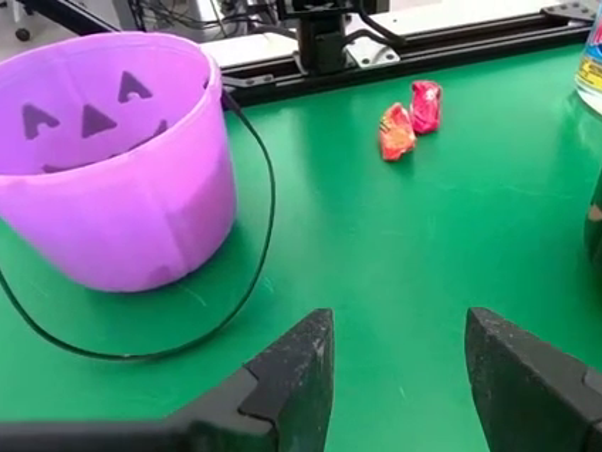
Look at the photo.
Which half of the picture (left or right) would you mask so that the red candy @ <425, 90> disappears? Right
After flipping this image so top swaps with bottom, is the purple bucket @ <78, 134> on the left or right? Left
